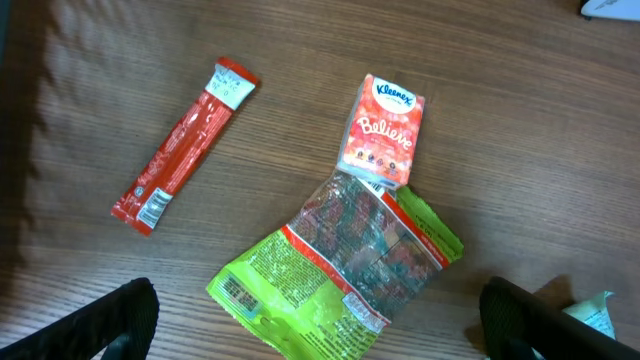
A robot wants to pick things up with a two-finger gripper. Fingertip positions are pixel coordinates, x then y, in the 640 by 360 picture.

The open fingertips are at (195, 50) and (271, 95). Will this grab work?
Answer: No

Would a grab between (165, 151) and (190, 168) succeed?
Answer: No

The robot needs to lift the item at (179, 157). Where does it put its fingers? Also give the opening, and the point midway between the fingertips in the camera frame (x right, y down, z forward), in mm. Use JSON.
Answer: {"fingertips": [[158, 127], [215, 167]], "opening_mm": 53, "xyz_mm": [-105, -26, 254]}

